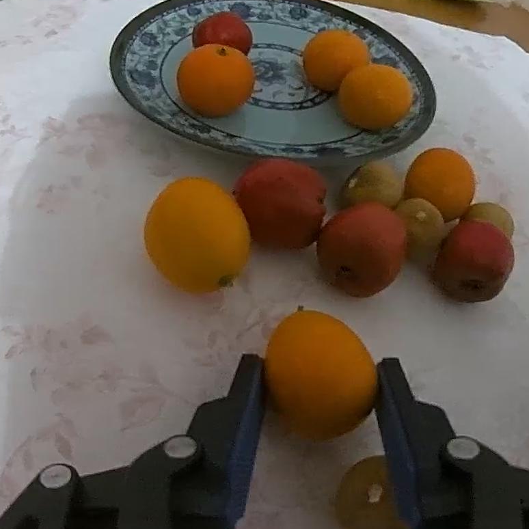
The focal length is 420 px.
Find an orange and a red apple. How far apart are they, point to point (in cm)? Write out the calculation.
Orange: pixel (320, 372), depth: about 10.5 cm
Red apple: pixel (476, 258), depth: about 14.7 cm
Difference in the image plane: about 6.4 cm
Depth difference = 14.7 - 10.5 = 4.2 cm
Straight-line distance = sqrt(difference in the image plane^2 + depth difference^2) = sqrt(6.4^2 + 4.2^2) = 7.7 cm
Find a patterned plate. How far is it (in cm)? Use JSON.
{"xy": [290, 119], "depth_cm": 19.4}
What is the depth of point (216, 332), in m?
0.135
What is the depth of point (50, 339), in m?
0.117
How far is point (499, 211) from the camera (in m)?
0.174
